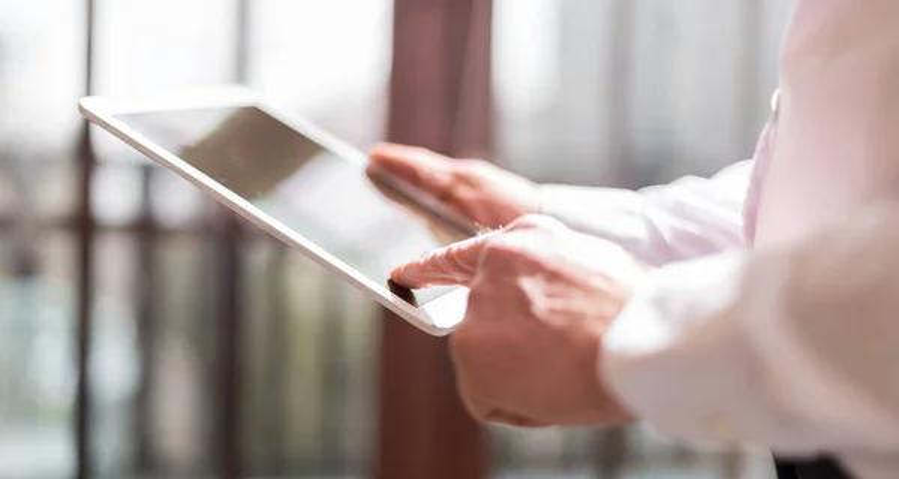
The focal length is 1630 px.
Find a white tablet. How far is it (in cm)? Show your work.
Location: (292, 189)
Endpoints: (83, 99), (466, 294)
Size in the image = √((466 - 83)² + (294 - 99)²) = 430 px
True size ≈ 21.5 cm
Depth = focal length · true size / size in the image = 1630 · 21.5 / 430 = 81.5 cm
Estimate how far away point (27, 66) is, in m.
1.203
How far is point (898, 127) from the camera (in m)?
0.618
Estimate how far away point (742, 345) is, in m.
0.585
